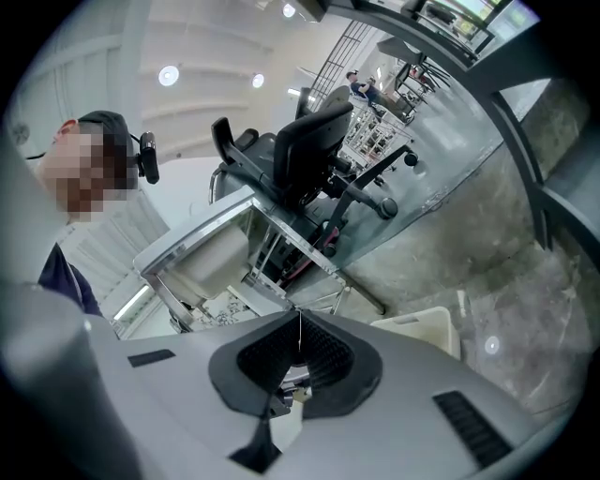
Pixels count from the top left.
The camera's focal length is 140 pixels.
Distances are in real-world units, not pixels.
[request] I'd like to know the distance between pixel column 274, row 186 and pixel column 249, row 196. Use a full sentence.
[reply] The direct distance between pixel column 274, row 186 and pixel column 249, row 196 works out to 122 mm.
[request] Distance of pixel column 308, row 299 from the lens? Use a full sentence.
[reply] The photo places pixel column 308, row 299 at a depth of 820 mm.
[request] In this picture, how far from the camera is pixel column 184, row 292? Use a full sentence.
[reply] The range from the camera to pixel column 184, row 292 is 508 mm.
